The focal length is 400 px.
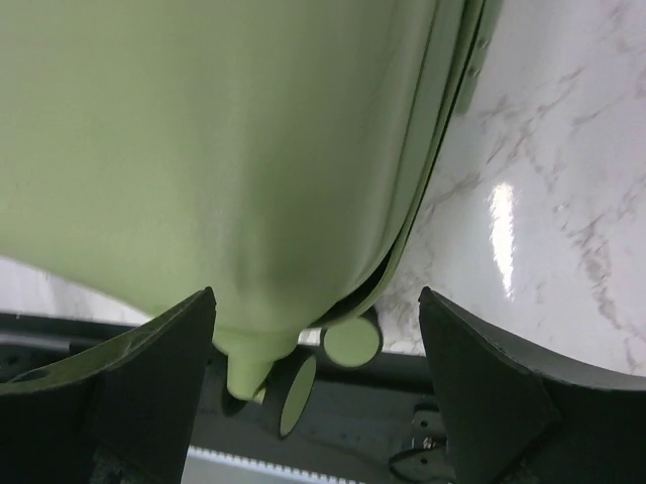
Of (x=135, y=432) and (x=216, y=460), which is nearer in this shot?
(x=135, y=432)

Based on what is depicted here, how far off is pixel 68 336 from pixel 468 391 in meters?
0.59

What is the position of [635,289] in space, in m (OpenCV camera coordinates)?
(0.243, 0.036, 0.302)

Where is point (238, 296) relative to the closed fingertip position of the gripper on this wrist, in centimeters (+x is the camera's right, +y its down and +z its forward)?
(-3.7, 0.5, 3.8)

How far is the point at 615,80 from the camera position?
28.1cm

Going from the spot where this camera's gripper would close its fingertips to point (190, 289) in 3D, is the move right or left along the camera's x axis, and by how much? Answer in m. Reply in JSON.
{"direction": "left", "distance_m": 0.060}

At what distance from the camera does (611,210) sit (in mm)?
297

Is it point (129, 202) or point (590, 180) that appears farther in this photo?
point (590, 180)

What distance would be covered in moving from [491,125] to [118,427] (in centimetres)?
32.2

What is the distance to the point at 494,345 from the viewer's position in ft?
0.30

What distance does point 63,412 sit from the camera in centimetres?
6.1

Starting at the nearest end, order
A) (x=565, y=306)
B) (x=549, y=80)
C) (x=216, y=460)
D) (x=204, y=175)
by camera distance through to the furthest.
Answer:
(x=204, y=175) < (x=549, y=80) < (x=565, y=306) < (x=216, y=460)

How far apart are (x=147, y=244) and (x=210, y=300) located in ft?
0.21

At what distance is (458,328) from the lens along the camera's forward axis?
4.13 inches

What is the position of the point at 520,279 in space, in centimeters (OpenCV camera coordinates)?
(16.7, 3.1, 32.9)

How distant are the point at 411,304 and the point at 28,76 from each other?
31.5 cm

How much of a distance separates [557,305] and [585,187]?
3.83 inches

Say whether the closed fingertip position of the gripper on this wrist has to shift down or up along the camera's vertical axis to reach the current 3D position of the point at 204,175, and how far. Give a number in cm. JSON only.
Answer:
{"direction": "up", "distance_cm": 5.0}

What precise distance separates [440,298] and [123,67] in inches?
6.17

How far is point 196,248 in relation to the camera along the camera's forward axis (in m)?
0.18

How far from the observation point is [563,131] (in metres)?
0.30

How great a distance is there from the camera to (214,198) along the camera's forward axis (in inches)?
6.84

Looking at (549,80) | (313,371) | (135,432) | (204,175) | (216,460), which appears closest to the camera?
(135,432)

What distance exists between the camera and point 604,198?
29.7 cm

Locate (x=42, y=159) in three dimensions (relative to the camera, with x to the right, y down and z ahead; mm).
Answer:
(-128, -38, 180)

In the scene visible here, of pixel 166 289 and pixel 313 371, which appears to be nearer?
pixel 166 289

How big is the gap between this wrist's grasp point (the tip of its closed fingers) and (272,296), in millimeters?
45
